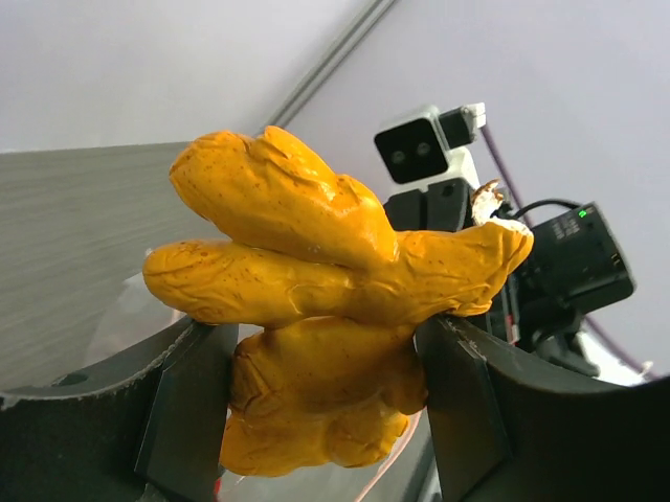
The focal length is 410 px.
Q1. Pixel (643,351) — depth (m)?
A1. Approx. 0.688 meters.

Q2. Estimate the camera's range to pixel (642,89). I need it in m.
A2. Approx. 0.595 meters.

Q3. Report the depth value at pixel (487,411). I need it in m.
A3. Approx. 0.079 meters.

